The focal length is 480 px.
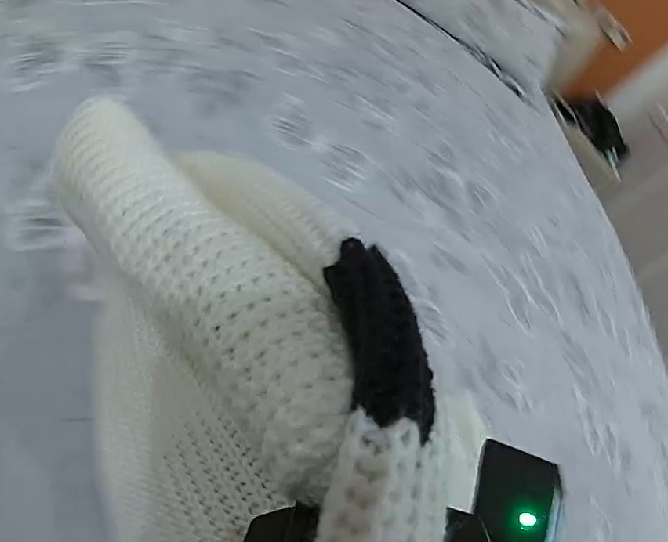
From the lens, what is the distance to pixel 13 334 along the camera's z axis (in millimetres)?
223

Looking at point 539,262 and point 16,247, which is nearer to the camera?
point 16,247

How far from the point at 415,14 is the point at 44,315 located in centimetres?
131.2

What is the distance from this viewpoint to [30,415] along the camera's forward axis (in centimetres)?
20.5

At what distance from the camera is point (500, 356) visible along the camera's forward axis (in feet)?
1.562

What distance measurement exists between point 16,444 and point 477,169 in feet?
2.361

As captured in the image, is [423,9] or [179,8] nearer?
[179,8]

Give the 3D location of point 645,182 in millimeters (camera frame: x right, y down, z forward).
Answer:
(1389, -457, 1846)

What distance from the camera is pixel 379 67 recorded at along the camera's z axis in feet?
2.543

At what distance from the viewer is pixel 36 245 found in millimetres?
265

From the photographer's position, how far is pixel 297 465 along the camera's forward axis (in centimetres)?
9.1

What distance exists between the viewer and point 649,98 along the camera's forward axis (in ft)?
6.489

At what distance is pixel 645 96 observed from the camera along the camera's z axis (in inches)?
78.15

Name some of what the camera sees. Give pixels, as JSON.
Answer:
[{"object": "white knit sweater", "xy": [226, 341]}]

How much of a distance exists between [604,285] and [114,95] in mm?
851

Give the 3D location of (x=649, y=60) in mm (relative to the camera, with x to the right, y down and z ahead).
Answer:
(1502, -1117, 1853)

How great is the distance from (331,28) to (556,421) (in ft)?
2.339

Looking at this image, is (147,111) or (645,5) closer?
(147,111)
